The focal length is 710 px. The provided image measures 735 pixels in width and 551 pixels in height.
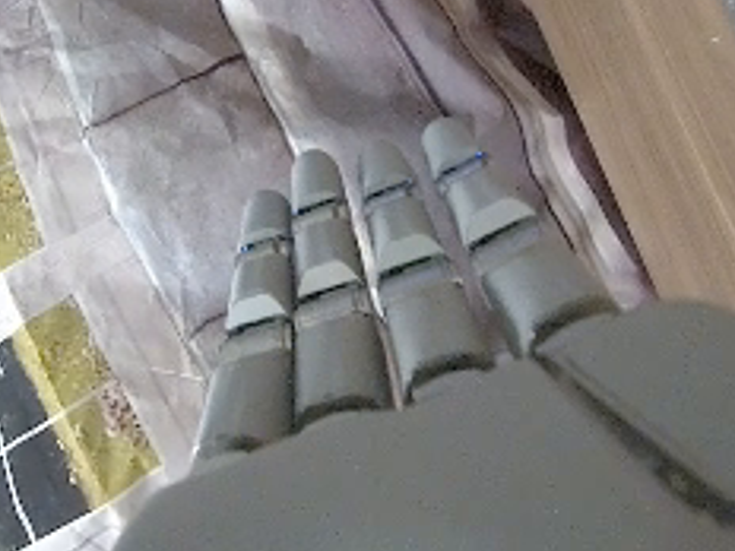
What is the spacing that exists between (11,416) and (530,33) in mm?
509

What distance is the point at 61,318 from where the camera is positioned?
0.537 metres

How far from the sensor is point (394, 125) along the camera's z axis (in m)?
0.566

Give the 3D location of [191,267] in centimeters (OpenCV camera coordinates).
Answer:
(-14.5, -0.6, 56.3)

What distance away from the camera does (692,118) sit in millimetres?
380

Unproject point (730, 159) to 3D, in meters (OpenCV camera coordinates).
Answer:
(0.167, -0.051, 0.358)

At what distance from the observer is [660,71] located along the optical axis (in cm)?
39.3

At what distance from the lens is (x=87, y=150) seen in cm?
54.8

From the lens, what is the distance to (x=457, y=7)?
1.895 feet

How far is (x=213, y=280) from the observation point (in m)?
0.570

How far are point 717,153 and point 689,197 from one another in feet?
0.189

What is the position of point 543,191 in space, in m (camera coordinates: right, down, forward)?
(0.137, -0.063, 0.594)

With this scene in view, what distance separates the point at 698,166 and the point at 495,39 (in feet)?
0.778

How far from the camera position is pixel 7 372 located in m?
0.545

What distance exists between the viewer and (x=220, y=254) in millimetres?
565
